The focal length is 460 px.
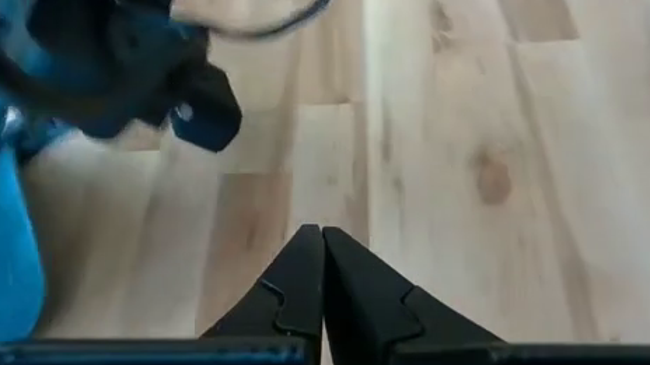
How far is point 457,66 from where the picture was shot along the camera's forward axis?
0.303m

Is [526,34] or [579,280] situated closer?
[579,280]

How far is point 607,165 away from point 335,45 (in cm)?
18.3

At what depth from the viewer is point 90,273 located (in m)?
0.254

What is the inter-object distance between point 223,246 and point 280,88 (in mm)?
118

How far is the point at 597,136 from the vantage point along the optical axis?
266 mm

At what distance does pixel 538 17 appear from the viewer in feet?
1.042

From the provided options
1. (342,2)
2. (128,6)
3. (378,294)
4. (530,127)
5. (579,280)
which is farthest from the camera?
(342,2)

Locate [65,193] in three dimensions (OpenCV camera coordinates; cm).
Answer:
(-17.0, 0.7, 28.3)

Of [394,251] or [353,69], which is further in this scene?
[353,69]

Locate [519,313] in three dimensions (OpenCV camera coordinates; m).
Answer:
(0.091, 0.062, 0.223)

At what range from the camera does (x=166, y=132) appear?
300 mm

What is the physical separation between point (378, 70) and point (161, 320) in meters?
0.206

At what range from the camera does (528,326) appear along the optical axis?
0.220m

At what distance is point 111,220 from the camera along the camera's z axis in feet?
0.886

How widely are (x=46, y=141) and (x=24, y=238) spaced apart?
0.253ft

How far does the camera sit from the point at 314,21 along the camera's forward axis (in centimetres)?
33.9

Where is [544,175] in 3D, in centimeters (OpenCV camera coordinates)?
(11.9, -0.4, 25.8)

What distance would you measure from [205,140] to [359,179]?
9.1 centimetres

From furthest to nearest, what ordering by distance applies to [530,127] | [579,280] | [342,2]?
1. [342,2]
2. [530,127]
3. [579,280]

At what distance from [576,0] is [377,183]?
0.198m

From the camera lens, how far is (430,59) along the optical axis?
12.13 inches

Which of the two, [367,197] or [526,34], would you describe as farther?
[526,34]
